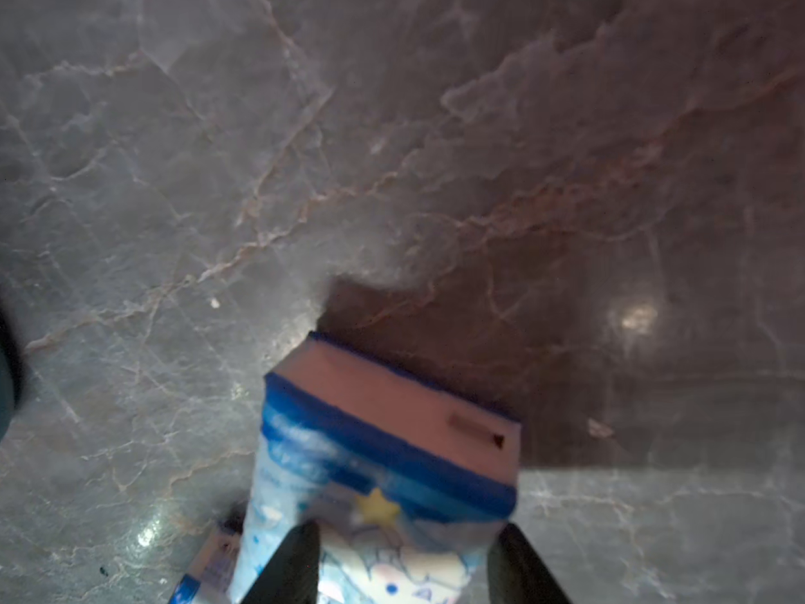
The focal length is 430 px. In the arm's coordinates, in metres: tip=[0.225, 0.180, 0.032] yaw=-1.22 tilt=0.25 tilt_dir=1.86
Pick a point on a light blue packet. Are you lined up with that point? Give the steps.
Light blue packet: at (376, 461)
Going straight down, the gripper lands at: (399, 551)
Offset right in the picture ~ -0.003 m
Offset up in the picture ~ 0.026 m
Picture right, in the arm's axes = (cos(yaw), sin(yaw)) = (cos(-1.22), sin(-1.22)) = (0.344, -0.939)
Picture up, in the arm's axes = (-sin(yaw), cos(yaw)) = (0.939, 0.344)
Move = offset right * picture right + offset up * picture up = -0.003 * (0.344, -0.939) + 0.026 * (0.939, 0.344) = (0.023, 0.012) m
Goal = tip + move = (0.225, 0.180) + (0.023, 0.012) = (0.248, 0.192) m
Distance to move = sqrt(0.023**2 + 0.012**2) = 0.026 m
Lined up (within 0.02 m)? 0.026 >= 0.02, so no
